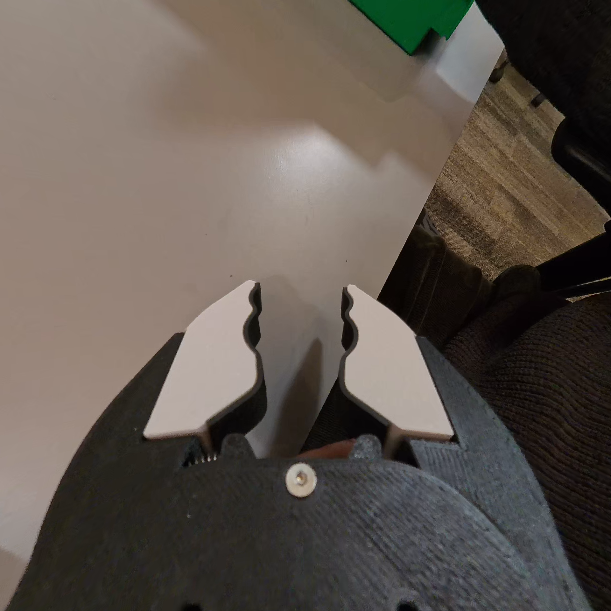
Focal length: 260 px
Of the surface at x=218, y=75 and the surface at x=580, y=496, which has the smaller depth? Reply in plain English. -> The surface at x=580, y=496.
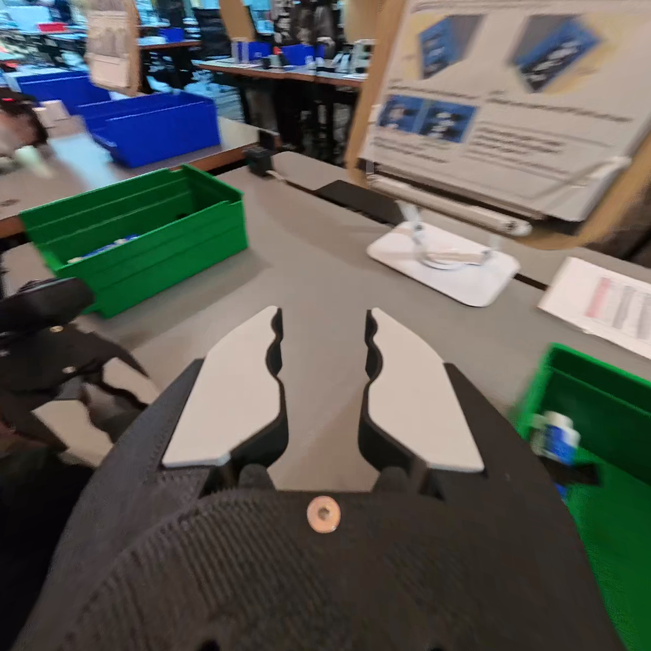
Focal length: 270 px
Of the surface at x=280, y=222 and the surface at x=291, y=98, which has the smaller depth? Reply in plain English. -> The surface at x=280, y=222.
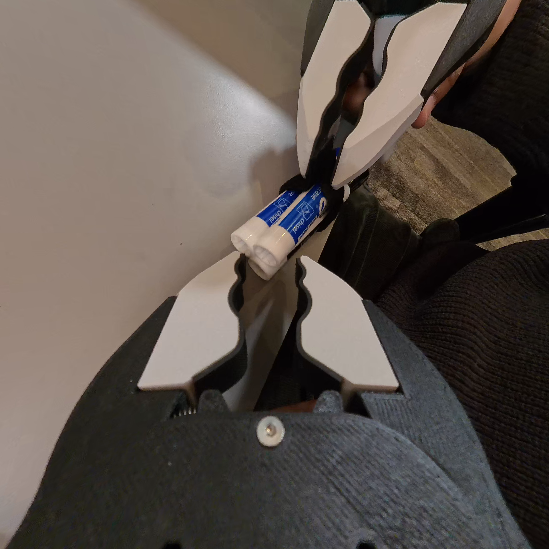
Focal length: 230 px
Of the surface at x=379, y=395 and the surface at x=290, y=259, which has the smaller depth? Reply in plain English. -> The surface at x=379, y=395.
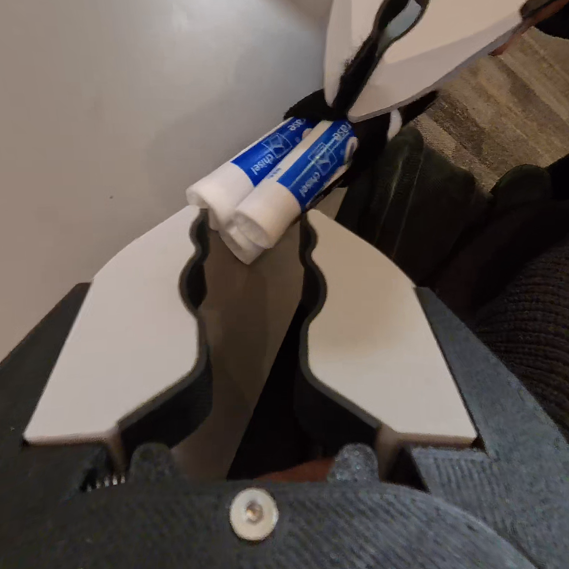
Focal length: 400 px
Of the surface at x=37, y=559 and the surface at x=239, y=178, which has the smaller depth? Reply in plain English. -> The surface at x=37, y=559.
